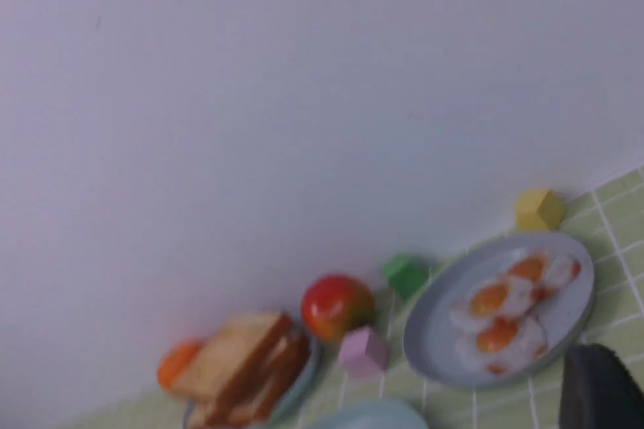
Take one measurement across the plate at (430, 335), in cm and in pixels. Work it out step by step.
Physical size ≈ 18.2 cm
Edges: (408, 360), (593, 263)
Size in the image = √((593 − 408)² + (360 − 263)²) = 209 px
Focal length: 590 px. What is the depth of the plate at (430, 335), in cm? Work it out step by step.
Distance = focal length × physical size ÷ size in the image = 590 × 18.2 ÷ 209 = 51.4 cm
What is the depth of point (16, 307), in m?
0.75
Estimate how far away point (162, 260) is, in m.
0.69
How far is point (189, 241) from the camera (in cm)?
67.8
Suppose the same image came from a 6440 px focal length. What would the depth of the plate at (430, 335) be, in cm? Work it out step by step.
Distance = focal length × physical size ÷ size in the image = 6440 × 18.2 ÷ 209 = 560.8 cm
